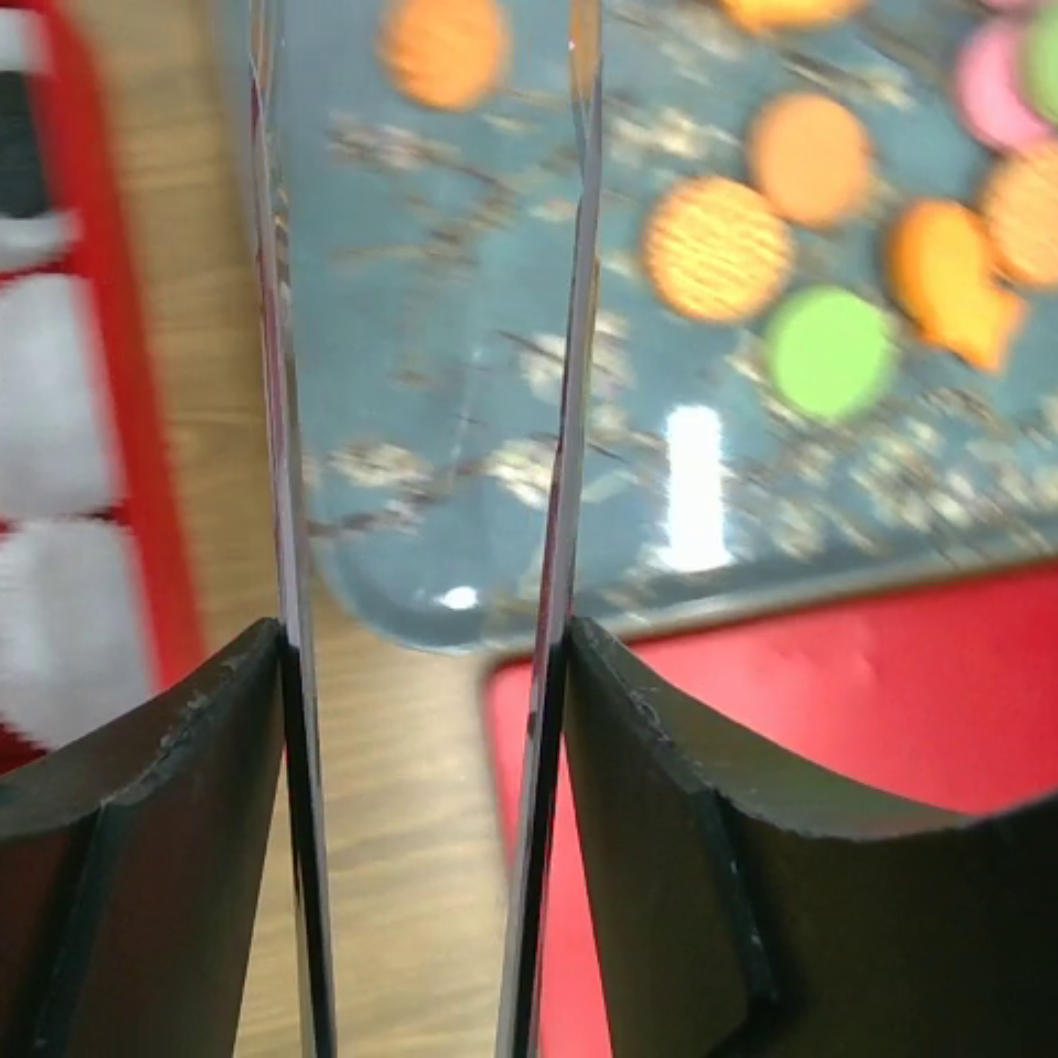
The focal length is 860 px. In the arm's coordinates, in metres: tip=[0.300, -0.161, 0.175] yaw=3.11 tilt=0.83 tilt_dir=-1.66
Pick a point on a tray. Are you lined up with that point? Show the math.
Tray: pixel (433, 219)
Where the gripper would land if lowered vertically: (400, 563)
Gap right in the image ≈ 0.013 m
Gap up in the image ≈ 0.120 m
Image right, in the arm's axes = (cos(yaw), sin(yaw)) = (cos(3.11), sin(3.11)) = (-1.000, 0.032)
Image up, in the arm's axes = (-sin(yaw), cos(yaw)) = (-0.032, -1.000)
Move = gap right * image right + gap up * image up = 0.013 * (-1.000, 0.032) + 0.120 * (-0.032, -1.000) = (-0.017, -0.120) m
Target = tip + move = (0.300, -0.161) + (-0.017, -0.120) = (0.283, -0.281) m
Length of the move = sqrt((-0.017)^2 + (-0.120)^2) = 0.121 m
Lined up (within 0.02 m)? 0.121 >= 0.02, so no
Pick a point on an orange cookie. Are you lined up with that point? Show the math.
Orange cookie: pixel (717, 252)
Where the gripper would land if lowered vertically: (400, 563)
Gap right in the image ≈ 0.111 m
Gap up in the image ≈ 0.107 m
Image right, in the arm's axes = (cos(yaw), sin(yaw)) = (cos(3.11), sin(3.11)) = (-1.000, 0.032)
Image up, in the arm's axes = (-sin(yaw), cos(yaw)) = (-0.032, -1.000)
Move = gap right * image right + gap up * image up = 0.111 * (-1.000, 0.032) + 0.107 * (-0.032, -1.000) = (-0.114, -0.103) m
Target = tip + move = (0.300, -0.161) + (-0.114, -0.103) = (0.186, -0.264) m
Length of the move = sqrt((-0.114)^2 + (-0.103)^2) = 0.154 m
Lined up (within 0.02 m)? 0.154 >= 0.02, so no
